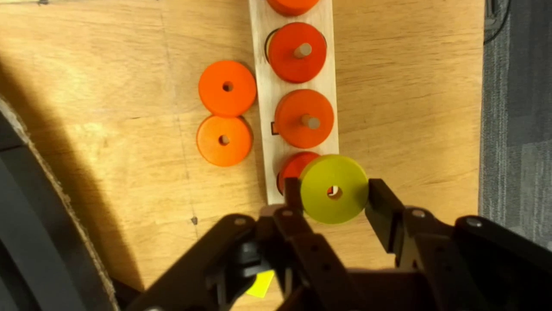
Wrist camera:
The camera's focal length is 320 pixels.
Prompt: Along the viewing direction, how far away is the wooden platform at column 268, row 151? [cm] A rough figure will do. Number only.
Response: 22

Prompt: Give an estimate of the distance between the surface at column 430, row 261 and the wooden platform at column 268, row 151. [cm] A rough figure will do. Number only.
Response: 14

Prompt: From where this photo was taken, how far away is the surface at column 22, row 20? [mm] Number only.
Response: 193

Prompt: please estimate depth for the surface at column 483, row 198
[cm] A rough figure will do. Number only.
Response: 130

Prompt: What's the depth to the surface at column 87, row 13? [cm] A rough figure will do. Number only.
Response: 20

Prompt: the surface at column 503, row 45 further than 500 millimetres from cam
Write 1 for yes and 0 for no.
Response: 1

